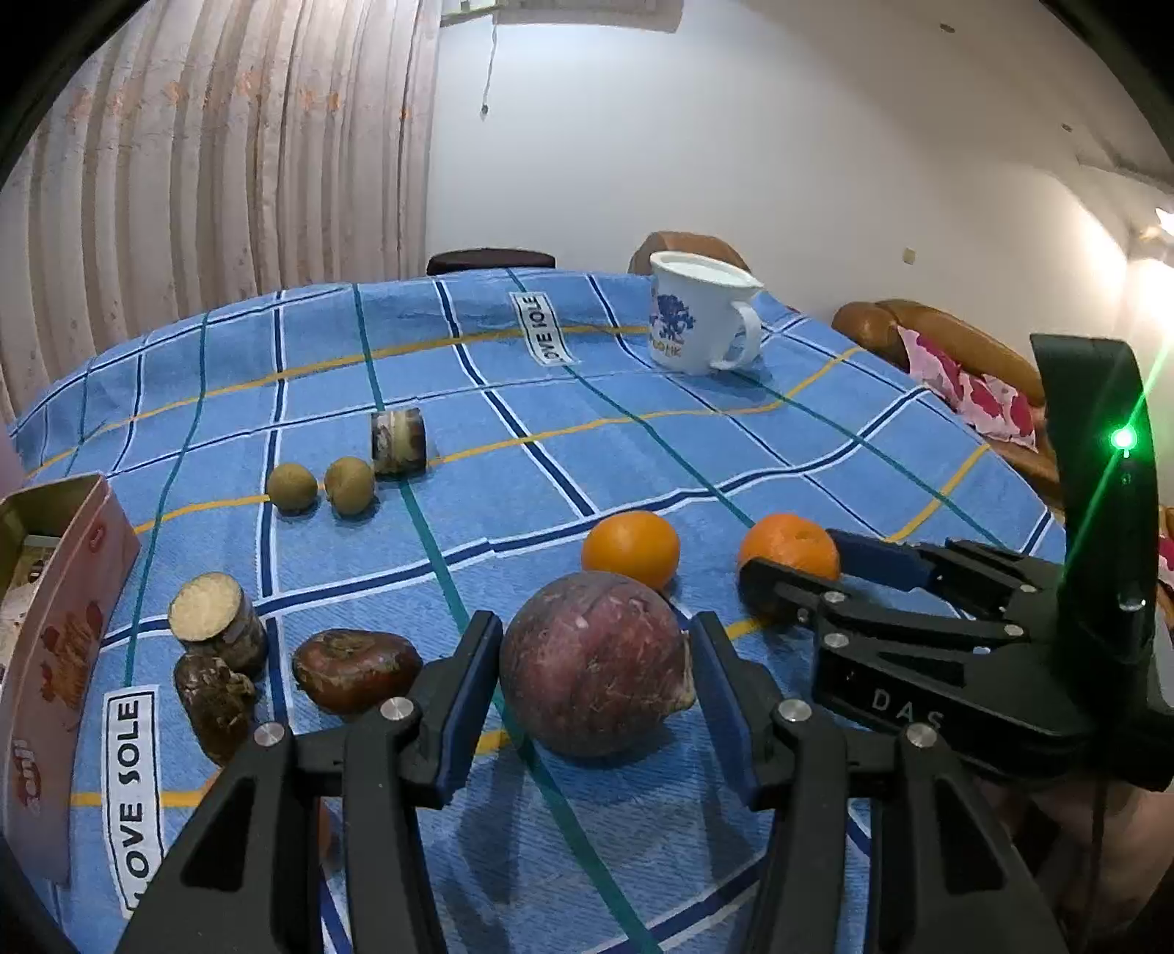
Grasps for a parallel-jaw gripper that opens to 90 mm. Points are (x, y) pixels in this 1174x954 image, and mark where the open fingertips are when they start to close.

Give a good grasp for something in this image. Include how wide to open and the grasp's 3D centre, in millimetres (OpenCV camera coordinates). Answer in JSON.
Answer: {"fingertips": [[271, 524], [313, 470]], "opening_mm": 45, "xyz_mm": [-150, -5, 191]}

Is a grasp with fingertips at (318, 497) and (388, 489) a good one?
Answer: Yes

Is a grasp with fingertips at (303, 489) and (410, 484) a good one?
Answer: No

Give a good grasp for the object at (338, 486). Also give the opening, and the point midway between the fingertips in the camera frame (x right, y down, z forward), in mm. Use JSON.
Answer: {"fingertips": [[318, 506], [389, 486]], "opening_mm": 37, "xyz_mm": [-115, -5, 196]}

